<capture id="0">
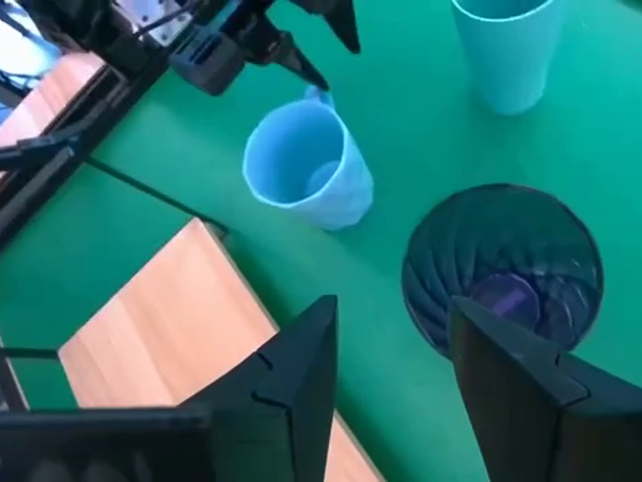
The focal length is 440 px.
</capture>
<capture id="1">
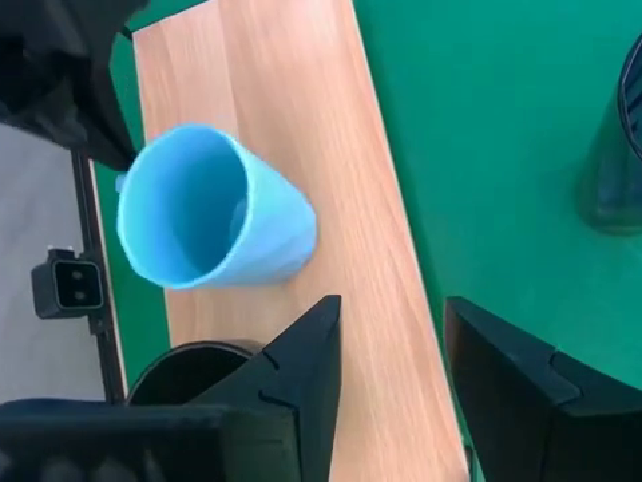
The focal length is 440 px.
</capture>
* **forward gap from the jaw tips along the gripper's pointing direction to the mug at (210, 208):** 19.0cm
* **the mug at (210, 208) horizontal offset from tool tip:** 11.6cm left
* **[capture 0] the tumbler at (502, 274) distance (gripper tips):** 24.9cm
